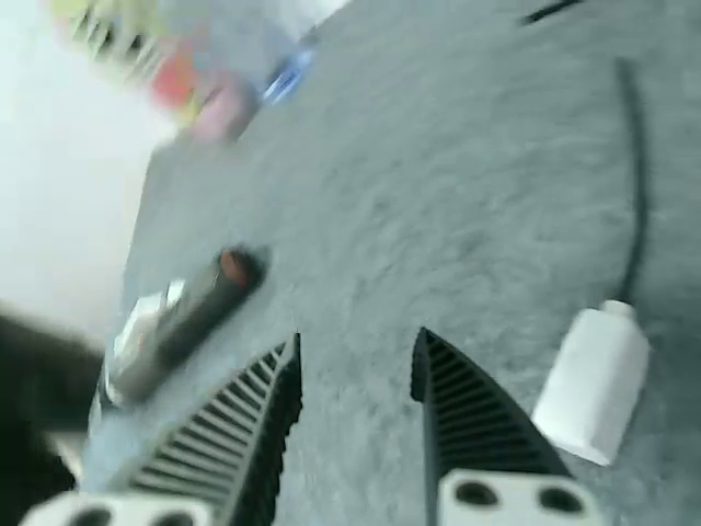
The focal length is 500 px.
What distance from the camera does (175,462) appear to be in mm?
85

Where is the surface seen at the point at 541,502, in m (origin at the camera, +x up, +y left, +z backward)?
(-0.035, -0.029, -0.072)

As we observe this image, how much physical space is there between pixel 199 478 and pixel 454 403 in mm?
49

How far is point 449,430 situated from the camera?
0.090 meters

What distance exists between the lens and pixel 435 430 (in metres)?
0.090

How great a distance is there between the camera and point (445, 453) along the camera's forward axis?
84 millimetres

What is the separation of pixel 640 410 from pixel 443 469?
0.131m

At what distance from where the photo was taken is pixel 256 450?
0.088m

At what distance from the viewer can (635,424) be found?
0.571ft

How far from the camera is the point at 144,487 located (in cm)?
7.9

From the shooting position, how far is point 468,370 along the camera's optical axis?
0.109 metres

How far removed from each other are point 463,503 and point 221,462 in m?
0.040

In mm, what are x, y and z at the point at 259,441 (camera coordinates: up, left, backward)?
(-32, 15, -90)

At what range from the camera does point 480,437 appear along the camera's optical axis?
0.289 ft

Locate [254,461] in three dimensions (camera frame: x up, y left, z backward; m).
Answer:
(-0.034, 0.015, -0.085)
